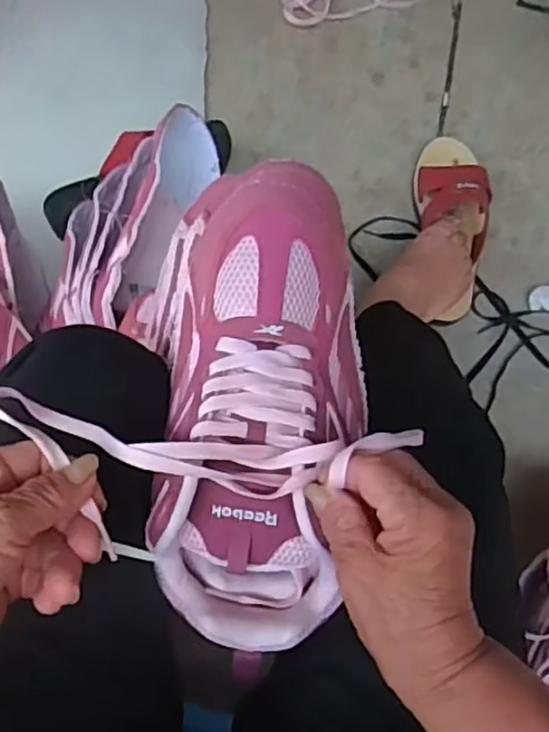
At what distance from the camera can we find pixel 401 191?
855 mm

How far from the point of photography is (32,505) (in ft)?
0.922

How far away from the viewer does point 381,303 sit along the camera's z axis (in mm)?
738

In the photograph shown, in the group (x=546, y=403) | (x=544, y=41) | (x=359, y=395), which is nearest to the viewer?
(x=359, y=395)

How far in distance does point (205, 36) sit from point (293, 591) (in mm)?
722

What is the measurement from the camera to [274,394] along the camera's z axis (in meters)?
0.359

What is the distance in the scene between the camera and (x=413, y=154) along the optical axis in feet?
2.846

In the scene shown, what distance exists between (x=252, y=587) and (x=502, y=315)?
0.560 meters

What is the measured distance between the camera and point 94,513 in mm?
316

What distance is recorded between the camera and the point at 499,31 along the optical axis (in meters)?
0.900

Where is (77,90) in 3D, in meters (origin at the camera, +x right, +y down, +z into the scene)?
(-0.240, -0.333, 0.851)

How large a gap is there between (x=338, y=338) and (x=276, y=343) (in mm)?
47

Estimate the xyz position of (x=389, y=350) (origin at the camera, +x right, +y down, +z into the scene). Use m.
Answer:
(0.097, -0.013, 0.581)

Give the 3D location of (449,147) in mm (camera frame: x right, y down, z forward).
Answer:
(209, -260, 843)

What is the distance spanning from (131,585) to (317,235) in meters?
0.220

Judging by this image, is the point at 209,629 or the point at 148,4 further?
the point at 148,4

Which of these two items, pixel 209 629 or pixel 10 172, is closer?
pixel 209 629

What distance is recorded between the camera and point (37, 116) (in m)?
0.850

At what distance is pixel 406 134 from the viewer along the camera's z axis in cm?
87.6

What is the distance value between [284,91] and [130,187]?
0.305 meters

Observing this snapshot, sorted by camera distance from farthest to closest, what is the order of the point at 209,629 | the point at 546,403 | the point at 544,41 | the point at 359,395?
1. the point at 544,41
2. the point at 546,403
3. the point at 359,395
4. the point at 209,629

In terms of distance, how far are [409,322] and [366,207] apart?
240 mm

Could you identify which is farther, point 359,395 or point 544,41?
point 544,41
